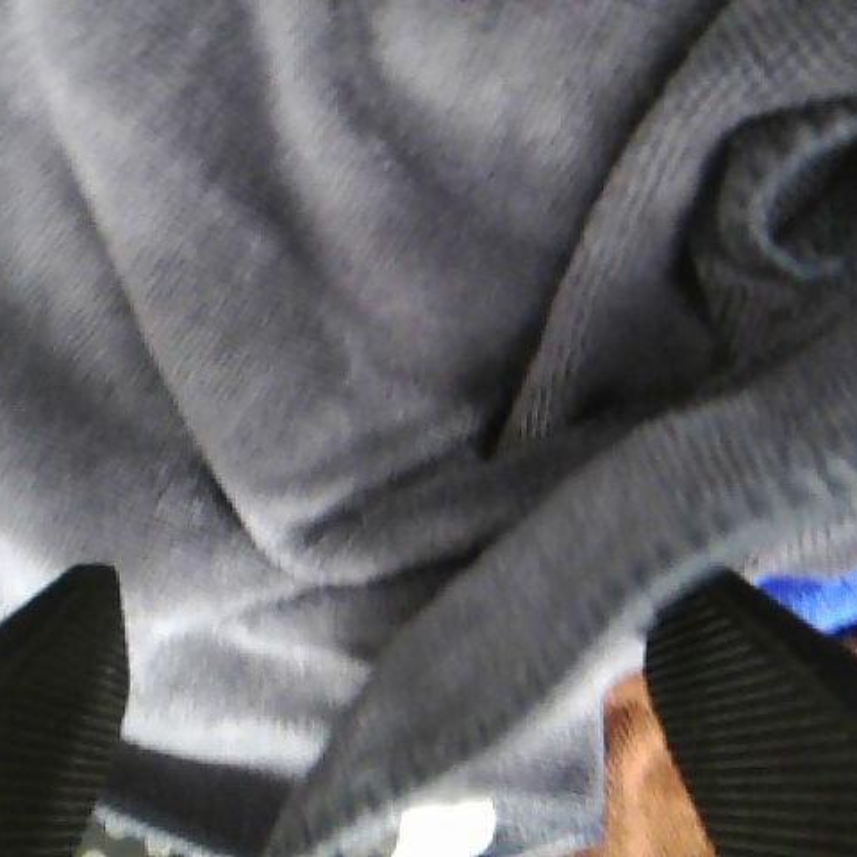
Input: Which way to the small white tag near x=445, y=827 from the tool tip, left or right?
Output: Right
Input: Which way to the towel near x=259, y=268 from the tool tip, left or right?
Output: Left
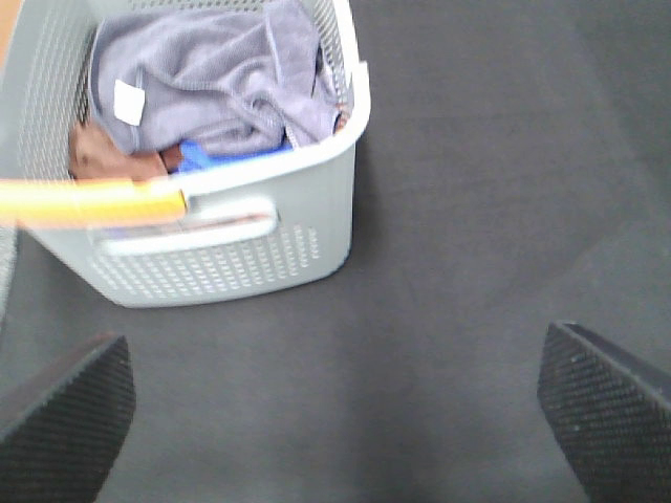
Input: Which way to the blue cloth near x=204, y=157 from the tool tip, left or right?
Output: Left
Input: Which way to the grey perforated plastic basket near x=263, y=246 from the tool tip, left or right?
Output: Left
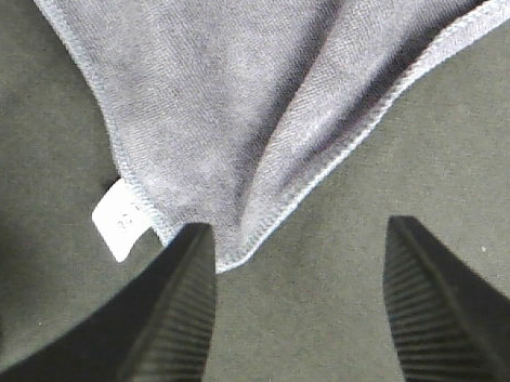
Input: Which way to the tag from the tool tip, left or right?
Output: Left
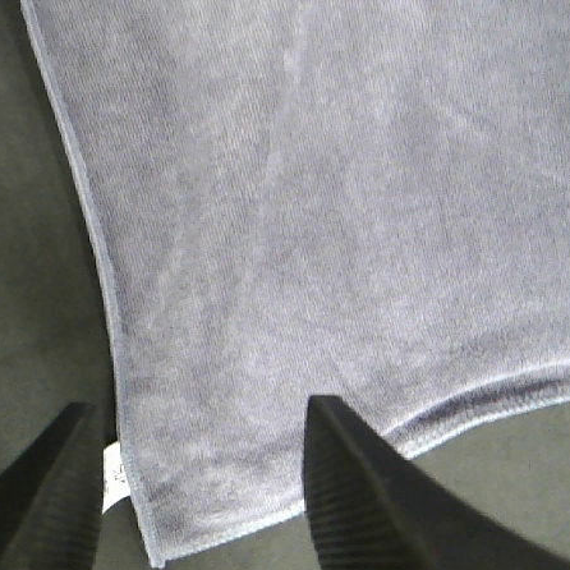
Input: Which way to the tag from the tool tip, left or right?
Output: Left
